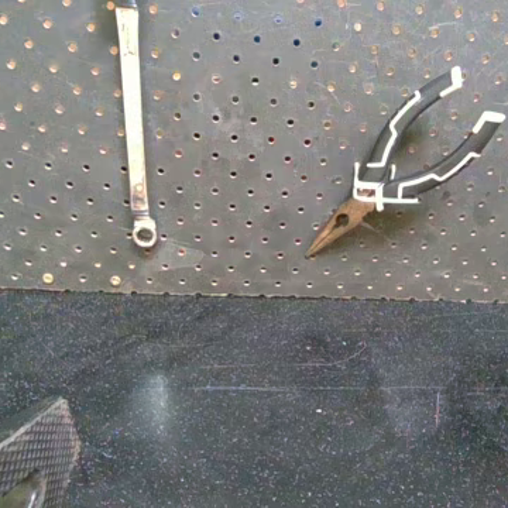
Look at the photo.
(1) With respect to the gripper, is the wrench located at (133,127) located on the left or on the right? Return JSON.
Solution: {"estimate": "left"}
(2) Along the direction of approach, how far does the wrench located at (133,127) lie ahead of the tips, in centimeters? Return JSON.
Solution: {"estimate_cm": 23.5}
